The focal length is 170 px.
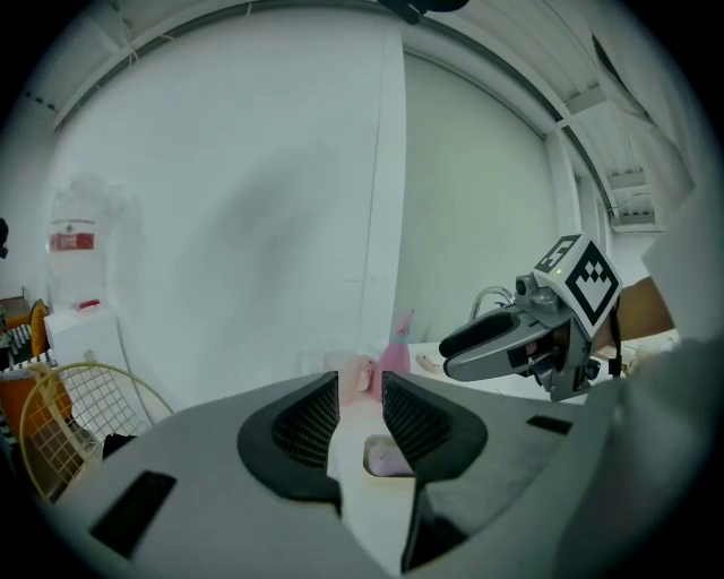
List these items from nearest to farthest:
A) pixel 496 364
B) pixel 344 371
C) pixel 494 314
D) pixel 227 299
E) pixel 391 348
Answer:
pixel 496 364 < pixel 494 314 < pixel 344 371 < pixel 391 348 < pixel 227 299

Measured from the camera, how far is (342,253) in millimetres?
458

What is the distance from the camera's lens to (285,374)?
1.532ft

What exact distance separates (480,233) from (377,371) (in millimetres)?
818

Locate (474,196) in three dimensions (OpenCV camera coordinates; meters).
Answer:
(0.565, -0.467, 0.706)

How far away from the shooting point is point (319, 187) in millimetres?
424

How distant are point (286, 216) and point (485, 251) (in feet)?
2.960

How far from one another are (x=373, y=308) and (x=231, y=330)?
428 millimetres

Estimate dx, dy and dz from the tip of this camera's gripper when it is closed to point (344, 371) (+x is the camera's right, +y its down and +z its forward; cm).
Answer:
(-4.1, 10.1, 19.1)

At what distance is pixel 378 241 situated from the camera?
1.550 ft

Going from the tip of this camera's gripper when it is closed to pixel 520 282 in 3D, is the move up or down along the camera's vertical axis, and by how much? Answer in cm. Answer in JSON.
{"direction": "up", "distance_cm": 6.1}

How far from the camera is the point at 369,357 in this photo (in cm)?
40.5

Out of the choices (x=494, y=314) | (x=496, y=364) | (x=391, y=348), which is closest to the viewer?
(x=496, y=364)

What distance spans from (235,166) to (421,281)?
0.769 meters

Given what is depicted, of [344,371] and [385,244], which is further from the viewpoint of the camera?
[385,244]

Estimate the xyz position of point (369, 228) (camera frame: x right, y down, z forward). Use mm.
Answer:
(21, -169, 465)

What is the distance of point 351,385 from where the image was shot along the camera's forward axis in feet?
1.017

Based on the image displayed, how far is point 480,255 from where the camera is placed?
29.49 inches

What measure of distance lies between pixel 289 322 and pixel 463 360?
43.3 centimetres

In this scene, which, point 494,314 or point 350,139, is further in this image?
point 350,139

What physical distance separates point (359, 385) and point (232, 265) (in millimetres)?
453

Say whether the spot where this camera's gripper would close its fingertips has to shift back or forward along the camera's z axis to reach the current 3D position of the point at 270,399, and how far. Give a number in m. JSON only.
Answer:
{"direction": "back", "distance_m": 0.042}

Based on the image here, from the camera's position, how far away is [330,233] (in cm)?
44.6

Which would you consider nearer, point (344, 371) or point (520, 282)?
point (520, 282)

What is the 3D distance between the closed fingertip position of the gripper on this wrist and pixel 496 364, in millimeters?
115

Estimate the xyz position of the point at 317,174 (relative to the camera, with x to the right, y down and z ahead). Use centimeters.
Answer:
(-12.4, -32.0, 41.8)

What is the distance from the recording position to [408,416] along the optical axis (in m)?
0.076
